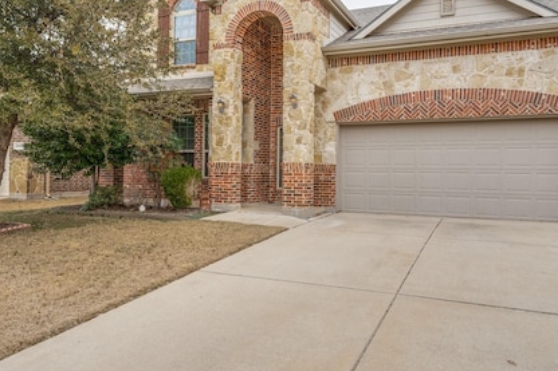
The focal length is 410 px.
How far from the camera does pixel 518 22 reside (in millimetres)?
8361

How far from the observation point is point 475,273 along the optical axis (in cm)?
488

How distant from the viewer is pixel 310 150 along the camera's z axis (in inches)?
377

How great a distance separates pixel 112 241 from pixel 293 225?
3.32 metres

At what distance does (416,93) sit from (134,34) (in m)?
6.11

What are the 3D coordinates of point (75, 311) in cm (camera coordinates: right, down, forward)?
(-186, 115, 393)

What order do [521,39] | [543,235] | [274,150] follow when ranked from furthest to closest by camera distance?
[274,150], [521,39], [543,235]

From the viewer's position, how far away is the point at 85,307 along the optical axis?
4.03m

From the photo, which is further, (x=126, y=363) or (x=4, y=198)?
(x=4, y=198)

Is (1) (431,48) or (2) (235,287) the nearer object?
(2) (235,287)

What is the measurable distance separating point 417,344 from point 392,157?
23.3ft

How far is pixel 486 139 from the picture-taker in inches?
351

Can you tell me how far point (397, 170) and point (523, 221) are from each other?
288 centimetres

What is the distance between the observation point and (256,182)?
11391 millimetres

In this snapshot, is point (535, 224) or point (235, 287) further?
point (535, 224)

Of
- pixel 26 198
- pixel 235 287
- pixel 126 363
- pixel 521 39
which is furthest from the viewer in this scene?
pixel 26 198

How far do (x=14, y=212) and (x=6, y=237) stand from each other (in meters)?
3.93

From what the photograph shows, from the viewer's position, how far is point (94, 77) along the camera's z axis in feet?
23.1

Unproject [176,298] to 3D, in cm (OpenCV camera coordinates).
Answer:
(-104, 114, 431)

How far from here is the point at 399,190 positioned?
9.73 meters

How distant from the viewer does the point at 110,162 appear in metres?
10.5

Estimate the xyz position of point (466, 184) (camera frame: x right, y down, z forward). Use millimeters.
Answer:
(4255, -40, 9127)

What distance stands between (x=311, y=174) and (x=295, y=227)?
1.92 m
